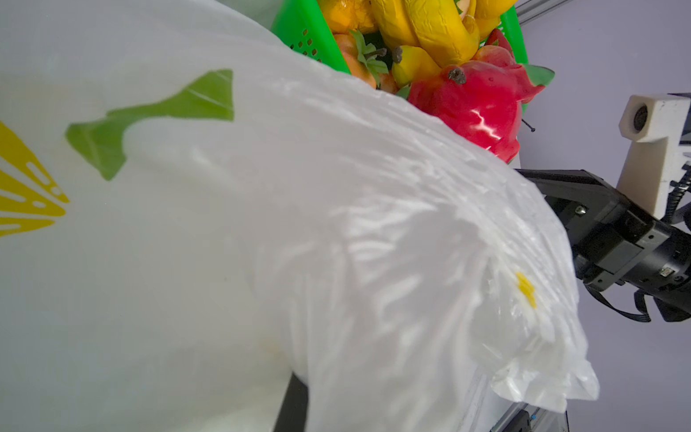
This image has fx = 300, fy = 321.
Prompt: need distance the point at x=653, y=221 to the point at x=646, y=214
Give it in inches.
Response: 0.3

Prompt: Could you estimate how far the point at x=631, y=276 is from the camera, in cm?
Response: 27.1

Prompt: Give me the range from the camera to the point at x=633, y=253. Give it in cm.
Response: 24.8

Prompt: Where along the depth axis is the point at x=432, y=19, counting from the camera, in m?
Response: 0.268

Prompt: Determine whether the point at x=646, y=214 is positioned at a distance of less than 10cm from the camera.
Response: nope

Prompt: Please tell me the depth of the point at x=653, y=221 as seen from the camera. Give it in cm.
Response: 24.1

